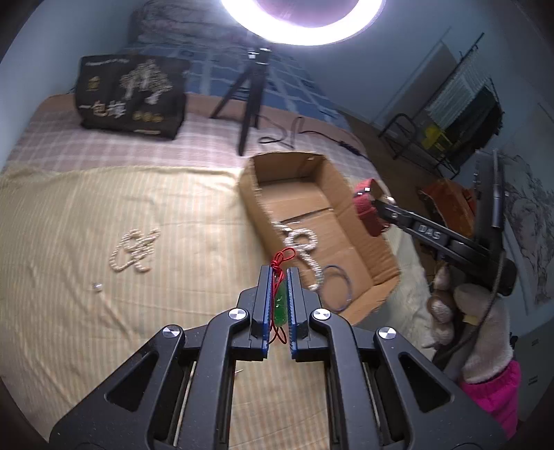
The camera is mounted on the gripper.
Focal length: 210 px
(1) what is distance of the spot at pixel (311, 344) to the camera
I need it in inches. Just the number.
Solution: 2.6
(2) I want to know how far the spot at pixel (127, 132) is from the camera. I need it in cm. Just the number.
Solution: 29.6
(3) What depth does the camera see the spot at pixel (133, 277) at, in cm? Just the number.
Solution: 19.9
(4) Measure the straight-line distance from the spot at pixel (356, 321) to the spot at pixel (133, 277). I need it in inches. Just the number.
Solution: 10.4
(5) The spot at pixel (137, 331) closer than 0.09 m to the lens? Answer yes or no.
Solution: No
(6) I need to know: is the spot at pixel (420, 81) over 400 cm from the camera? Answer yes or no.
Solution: No
